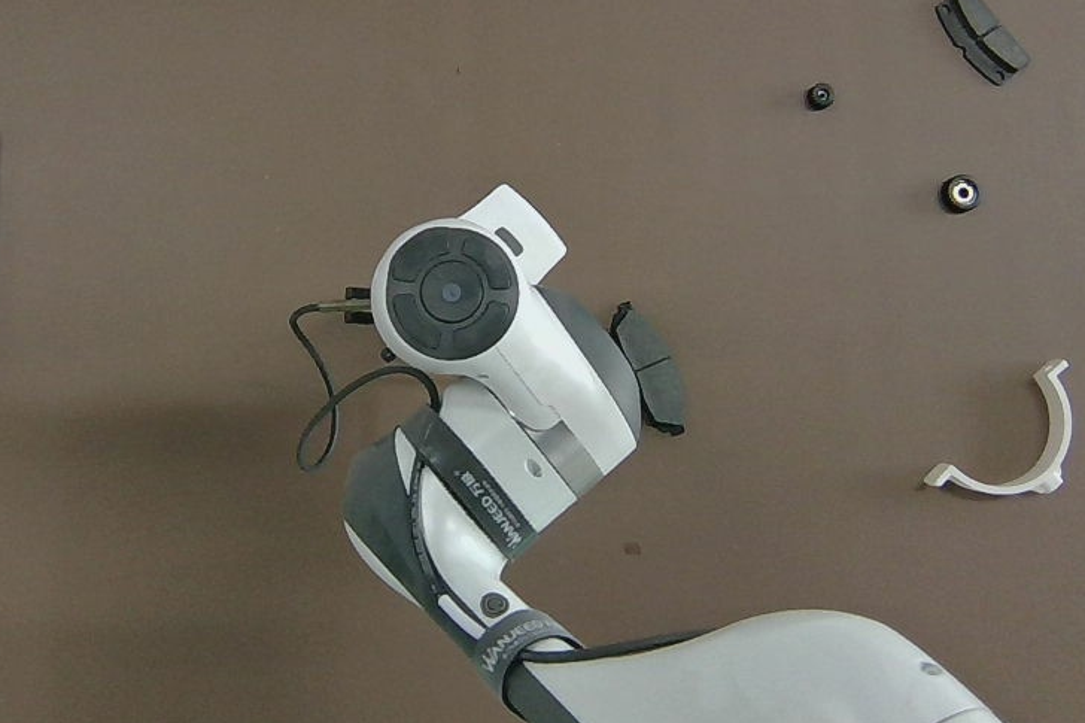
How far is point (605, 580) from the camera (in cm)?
84.9
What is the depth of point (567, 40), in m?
0.908
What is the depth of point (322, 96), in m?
0.897
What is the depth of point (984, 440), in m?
0.861
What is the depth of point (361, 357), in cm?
86.6
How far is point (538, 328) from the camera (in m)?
0.539
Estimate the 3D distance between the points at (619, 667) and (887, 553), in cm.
49.3
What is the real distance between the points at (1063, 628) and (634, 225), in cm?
48.7
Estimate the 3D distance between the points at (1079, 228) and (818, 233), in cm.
22.8
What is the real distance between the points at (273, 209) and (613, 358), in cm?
41.4
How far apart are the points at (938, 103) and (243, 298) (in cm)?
63.1
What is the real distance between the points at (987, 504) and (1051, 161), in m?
0.304
